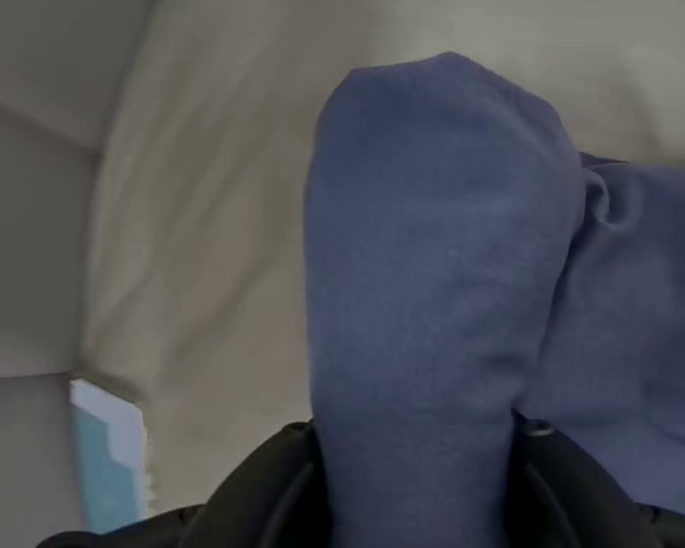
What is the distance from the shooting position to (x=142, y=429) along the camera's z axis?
0.776 ft

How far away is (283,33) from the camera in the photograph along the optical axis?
228 millimetres

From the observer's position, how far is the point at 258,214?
0.215 m

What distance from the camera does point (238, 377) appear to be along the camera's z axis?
0.210 m

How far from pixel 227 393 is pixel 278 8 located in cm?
24.6

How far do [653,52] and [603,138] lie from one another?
0.063 meters

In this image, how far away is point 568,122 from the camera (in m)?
0.154

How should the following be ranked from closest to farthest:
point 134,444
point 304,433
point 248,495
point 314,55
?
1. point 248,495
2. point 304,433
3. point 314,55
4. point 134,444

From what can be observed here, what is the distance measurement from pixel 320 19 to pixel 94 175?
19.1cm

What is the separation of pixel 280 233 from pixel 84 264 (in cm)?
16.1

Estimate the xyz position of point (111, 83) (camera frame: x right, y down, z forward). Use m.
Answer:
(-0.183, -0.138, 0.254)

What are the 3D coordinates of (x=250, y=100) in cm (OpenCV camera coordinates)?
(-6.0, -10.5, 22.9)

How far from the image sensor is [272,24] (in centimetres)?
23.3

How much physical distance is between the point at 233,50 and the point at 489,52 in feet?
0.567

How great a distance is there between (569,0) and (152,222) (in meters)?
0.288

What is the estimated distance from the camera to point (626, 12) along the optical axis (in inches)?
5.65

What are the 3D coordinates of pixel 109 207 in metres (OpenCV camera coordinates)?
(-0.174, -0.045, 0.266)

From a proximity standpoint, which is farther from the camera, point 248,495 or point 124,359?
point 124,359

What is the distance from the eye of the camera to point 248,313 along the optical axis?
21.1cm

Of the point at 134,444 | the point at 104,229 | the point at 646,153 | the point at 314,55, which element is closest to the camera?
the point at 646,153

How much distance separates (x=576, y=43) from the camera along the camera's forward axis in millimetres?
154

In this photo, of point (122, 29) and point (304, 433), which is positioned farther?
point (122, 29)

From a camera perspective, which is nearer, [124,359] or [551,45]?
[551,45]
